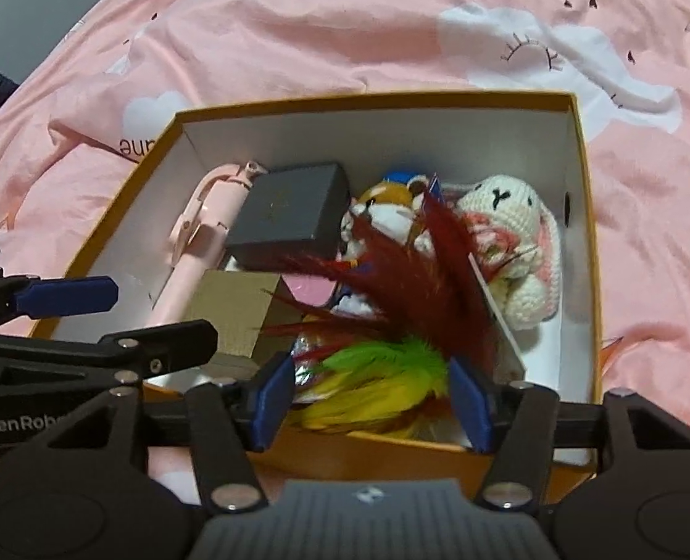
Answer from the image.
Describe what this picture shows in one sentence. A robot gripper is poised over an open box holding soft toys, smaller boxes, a pink tube-shaped item and colourful feathers.
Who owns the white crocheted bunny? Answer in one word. Unknown
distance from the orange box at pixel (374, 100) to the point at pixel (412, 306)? ~14.3 cm
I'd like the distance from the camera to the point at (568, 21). The camera is 34.9 cm from the point at (568, 21).
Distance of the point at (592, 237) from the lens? It's 17.3 cm away.
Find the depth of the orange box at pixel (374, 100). Roughly 27.7 cm.
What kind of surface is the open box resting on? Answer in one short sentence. It is resting on pink fabric with white cloud patterns, which looks like bedding.
